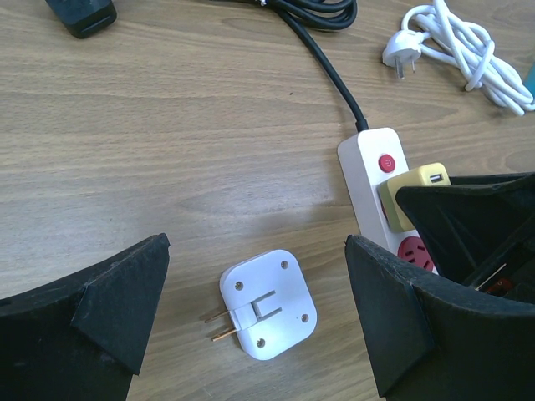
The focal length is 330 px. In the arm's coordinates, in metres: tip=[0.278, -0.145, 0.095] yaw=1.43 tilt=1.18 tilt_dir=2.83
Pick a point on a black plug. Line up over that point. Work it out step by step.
Black plug: at (84, 17)
Where the gripper would land: (214, 258)
Error right in the image ≈ -0.096 m
Error up in the image ≈ 0.147 m
Image right, in the arm's axes = (cos(yaw), sin(yaw)) = (cos(1.43), sin(1.43)) = (0.140, 0.990)
Image up, in the arm's axes = (-sin(yaw), cos(yaw)) = (-0.990, 0.140)
Move = error right * image right + error up * image up = -0.096 * (0.140, 0.990) + 0.147 * (-0.990, 0.140) = (-0.159, -0.074) m
Goal = tip + move = (0.278, -0.145) + (-0.159, -0.074) = (0.119, -0.219) m
Length of the move = sqrt((-0.159)^2 + (-0.074)^2) = 0.175 m
Lined up before moving (within 0.02 m)? 0.175 >= 0.02, so no
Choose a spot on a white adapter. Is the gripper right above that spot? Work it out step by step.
White adapter: at (264, 290)
Where the gripper would land: (214, 258)
Error right in the image ≈ 0.031 m
Error up in the image ≈ -0.021 m
Image right, in the arm's axes = (cos(yaw), sin(yaw)) = (cos(1.43), sin(1.43)) = (0.140, 0.990)
Image up, in the arm's axes = (-sin(yaw), cos(yaw)) = (-0.990, 0.140)
Move = error right * image right + error up * image up = 0.031 * (0.140, 0.990) + (-0.021) * (-0.990, 0.140) = (0.025, 0.028) m
Goal = tip + move = (0.278, -0.145) + (0.025, 0.028) = (0.303, -0.117) m
Length of the move = sqrt(0.025^2 + 0.028^2) = 0.038 m
Lined up (within 0.02 m)? 0.038 >= 0.02, so no
